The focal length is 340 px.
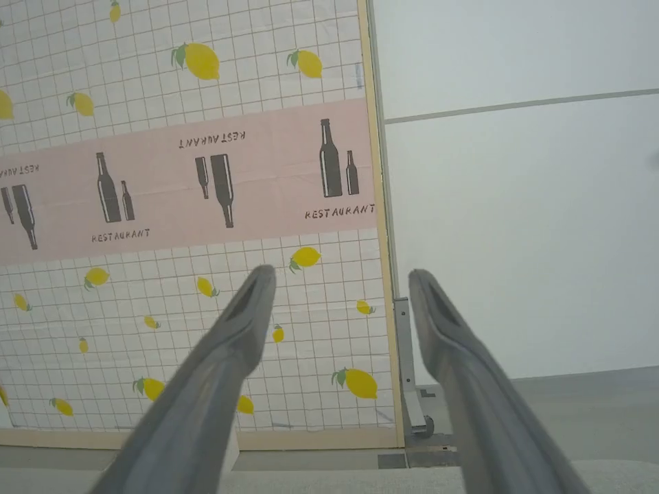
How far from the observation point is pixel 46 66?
865 mm

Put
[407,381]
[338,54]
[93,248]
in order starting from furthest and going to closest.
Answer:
[407,381], [93,248], [338,54]

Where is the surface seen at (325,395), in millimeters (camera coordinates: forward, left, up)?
(927, 10, -406)

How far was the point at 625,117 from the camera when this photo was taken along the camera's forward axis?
2.972 feet

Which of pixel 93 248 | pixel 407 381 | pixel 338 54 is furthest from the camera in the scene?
pixel 407 381

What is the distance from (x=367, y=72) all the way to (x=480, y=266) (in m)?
0.631

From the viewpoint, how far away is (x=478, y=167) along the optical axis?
0.968 meters

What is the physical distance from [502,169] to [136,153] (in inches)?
39.35

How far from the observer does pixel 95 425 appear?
1044 mm

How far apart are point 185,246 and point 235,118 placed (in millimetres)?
360

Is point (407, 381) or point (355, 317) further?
point (407, 381)

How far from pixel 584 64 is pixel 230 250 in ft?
3.552

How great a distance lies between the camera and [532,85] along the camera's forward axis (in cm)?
92.0

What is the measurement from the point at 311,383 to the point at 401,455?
303 mm

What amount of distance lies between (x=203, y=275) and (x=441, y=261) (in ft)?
2.249

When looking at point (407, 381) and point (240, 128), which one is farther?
point (407, 381)

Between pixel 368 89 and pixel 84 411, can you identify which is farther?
pixel 84 411

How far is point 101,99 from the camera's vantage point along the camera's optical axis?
86.3 cm

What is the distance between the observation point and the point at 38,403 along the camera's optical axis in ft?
3.470

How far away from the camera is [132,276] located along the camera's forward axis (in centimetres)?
93.7

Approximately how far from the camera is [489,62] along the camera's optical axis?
92.2 cm

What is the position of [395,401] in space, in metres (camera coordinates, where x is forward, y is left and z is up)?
(0.905, -0.177, -0.411)

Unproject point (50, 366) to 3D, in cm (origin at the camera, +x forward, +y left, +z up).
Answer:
(102.3, 86.0, -36.8)
